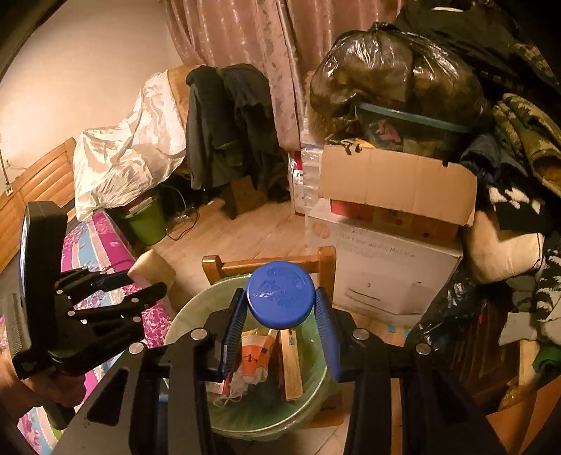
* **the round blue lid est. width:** 3.9 cm
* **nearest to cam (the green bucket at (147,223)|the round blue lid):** The round blue lid
